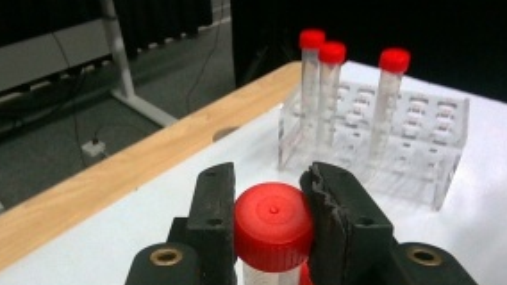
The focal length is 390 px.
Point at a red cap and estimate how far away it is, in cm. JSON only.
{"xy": [274, 218], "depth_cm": 8.8}
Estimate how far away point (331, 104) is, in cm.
34.8
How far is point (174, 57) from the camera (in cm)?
226.9
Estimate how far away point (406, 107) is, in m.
0.35
